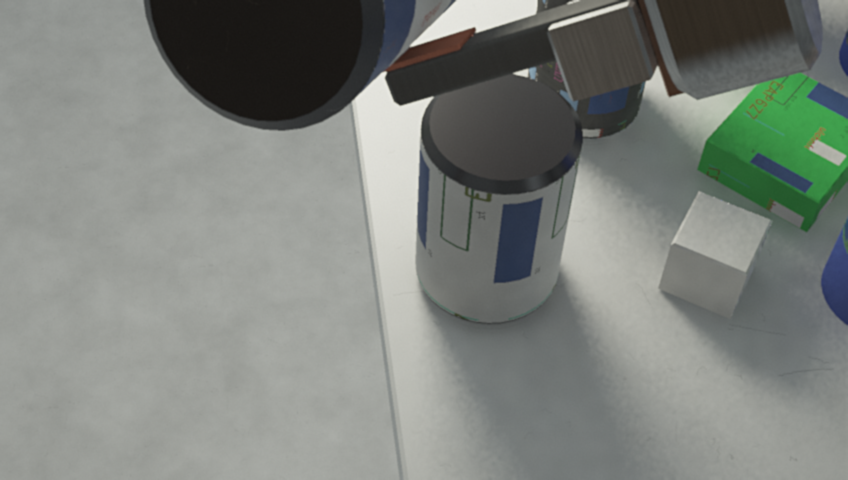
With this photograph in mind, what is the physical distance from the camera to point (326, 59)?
32.3 cm

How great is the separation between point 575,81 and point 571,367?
0.982 feet

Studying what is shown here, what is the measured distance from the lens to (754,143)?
69.3 cm

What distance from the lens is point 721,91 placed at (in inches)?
13.45

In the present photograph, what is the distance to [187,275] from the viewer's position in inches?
59.46

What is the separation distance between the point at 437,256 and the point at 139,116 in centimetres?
112.0

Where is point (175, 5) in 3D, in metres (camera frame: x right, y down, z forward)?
(-0.063, -0.060, 0.329)

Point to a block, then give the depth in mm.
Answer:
(714, 254), 629 mm

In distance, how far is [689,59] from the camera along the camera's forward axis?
331 millimetres

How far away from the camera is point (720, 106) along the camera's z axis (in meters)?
0.745

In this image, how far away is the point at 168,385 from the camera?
1.419m

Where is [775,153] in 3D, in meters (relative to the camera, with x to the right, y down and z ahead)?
(0.188, -0.046, 0.689)

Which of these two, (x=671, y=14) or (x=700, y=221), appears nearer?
(x=671, y=14)

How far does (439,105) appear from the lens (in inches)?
23.15

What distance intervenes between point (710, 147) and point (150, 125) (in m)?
1.086

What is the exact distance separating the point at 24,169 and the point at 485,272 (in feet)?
3.699

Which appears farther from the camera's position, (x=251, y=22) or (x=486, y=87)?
(x=486, y=87)

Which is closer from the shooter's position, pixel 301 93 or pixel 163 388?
pixel 301 93
